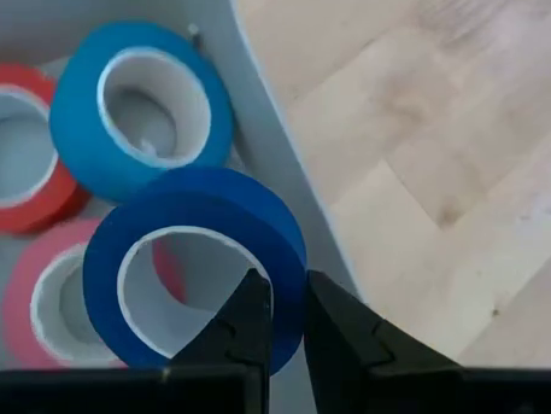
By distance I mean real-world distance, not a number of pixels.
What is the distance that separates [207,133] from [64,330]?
94mm

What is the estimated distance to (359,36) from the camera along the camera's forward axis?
0.196 meters

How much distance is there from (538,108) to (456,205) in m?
0.073

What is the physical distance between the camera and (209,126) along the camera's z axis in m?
0.146

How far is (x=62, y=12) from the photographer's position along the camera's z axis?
14.0 centimetres

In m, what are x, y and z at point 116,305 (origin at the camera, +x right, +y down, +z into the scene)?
(-0.044, 0.027, 0.104)

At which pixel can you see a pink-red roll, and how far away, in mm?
(51, 309), 139 mm

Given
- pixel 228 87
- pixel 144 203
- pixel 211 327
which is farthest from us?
pixel 228 87

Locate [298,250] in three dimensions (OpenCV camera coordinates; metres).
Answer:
(0.006, 0.011, 0.101)

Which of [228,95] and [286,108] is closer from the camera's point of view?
[228,95]

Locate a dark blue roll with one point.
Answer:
(195, 266)

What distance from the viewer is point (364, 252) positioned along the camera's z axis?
183 millimetres

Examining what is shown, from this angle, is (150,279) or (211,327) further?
(150,279)

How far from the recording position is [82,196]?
14.3 cm

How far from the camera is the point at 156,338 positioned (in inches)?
4.32

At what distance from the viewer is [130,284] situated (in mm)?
107

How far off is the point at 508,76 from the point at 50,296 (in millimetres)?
239

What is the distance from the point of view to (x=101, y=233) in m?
0.098

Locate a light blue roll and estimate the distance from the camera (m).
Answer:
(141,109), 0.163 m

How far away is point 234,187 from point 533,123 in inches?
7.27
